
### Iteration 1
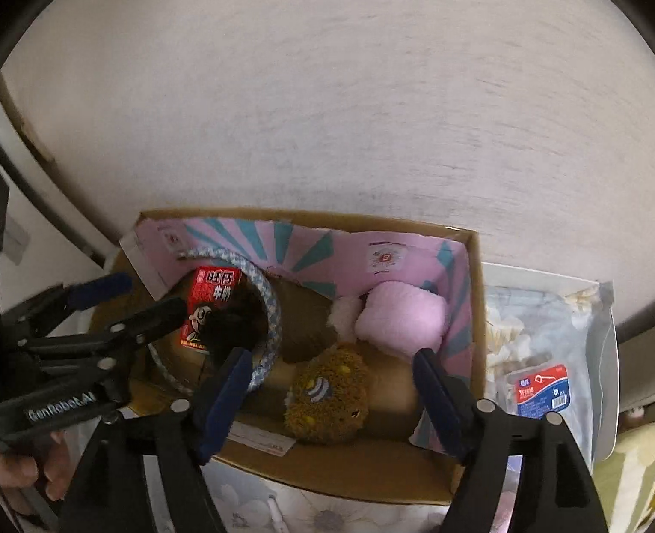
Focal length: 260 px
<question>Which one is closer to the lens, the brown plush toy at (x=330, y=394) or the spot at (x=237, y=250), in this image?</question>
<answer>The brown plush toy at (x=330, y=394), I think.</answer>
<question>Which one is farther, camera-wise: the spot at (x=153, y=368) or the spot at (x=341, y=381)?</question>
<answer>My answer is the spot at (x=153, y=368).</answer>
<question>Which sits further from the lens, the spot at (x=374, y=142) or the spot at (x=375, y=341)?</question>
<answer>Farther: the spot at (x=375, y=341)</answer>

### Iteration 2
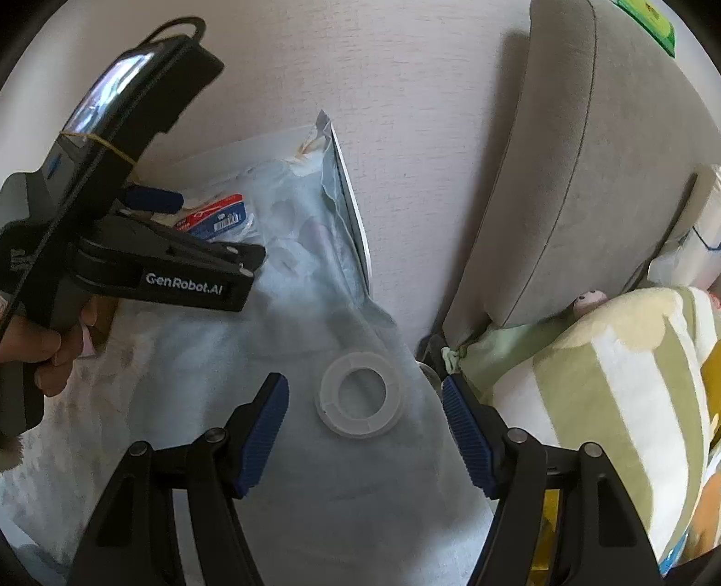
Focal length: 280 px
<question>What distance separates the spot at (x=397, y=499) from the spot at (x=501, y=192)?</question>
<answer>Roughly 30.8 cm in a straight line.</answer>
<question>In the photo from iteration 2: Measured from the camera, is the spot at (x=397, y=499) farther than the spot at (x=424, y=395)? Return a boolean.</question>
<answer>False</answer>
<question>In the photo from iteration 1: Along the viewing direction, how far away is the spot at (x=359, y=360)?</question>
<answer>17.3 cm, roughly.</answer>
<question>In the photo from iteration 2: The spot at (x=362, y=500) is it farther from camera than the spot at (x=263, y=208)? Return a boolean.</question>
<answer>False</answer>
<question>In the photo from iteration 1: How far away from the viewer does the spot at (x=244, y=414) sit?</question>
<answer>19.4 cm or so.</answer>
